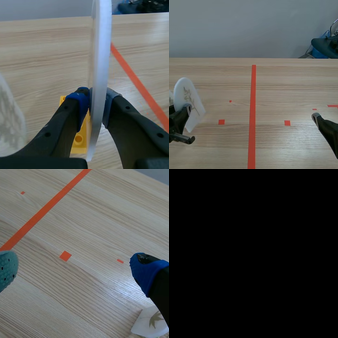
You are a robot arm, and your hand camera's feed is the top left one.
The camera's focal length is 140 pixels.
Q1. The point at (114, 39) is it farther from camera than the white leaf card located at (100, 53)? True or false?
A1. true

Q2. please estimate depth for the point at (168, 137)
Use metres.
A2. 0.082 m

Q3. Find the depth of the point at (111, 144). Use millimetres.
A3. 211 mm

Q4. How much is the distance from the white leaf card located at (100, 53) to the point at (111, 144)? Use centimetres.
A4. 16.7 cm

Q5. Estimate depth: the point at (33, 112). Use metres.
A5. 0.233 m

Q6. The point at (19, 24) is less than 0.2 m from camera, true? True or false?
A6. false

